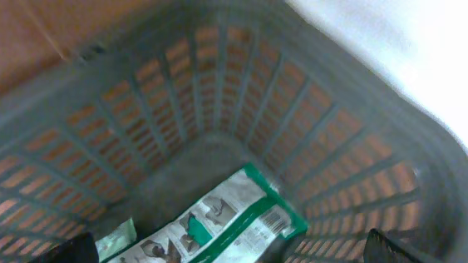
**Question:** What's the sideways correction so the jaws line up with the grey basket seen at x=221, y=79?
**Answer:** 1.4 centimetres left

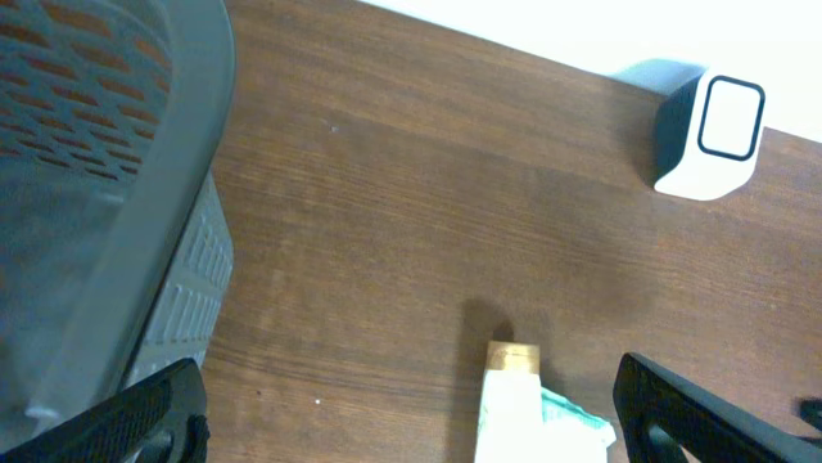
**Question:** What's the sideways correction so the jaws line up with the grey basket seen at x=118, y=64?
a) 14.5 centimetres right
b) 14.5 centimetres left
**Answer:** b

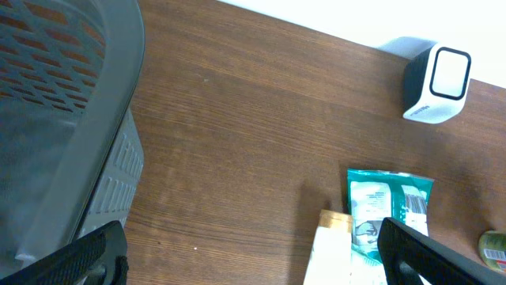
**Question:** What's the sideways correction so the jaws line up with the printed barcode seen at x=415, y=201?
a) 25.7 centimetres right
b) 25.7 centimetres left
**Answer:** a

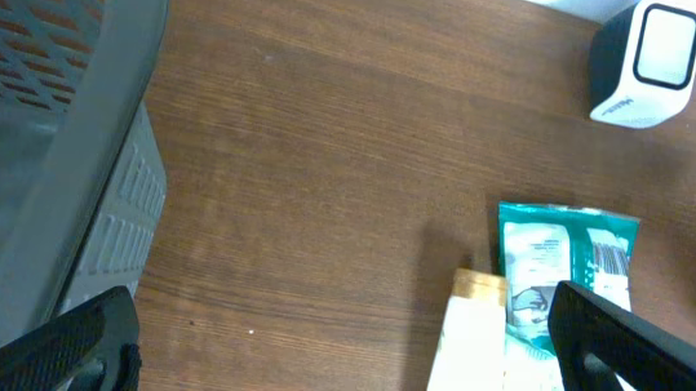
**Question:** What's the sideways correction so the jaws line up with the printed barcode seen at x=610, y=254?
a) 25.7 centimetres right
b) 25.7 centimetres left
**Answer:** a

